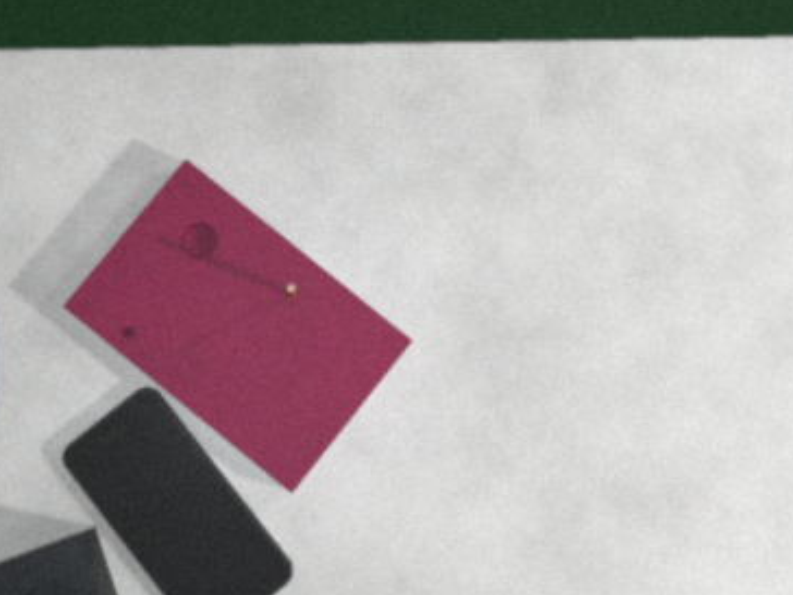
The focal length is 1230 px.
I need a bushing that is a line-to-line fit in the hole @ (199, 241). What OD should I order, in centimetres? 2.2
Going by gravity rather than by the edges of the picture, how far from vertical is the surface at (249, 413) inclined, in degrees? 90
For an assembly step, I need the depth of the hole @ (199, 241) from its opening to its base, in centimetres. 0.8
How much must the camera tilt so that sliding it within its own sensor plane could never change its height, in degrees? 6
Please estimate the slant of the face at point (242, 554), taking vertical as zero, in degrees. 90
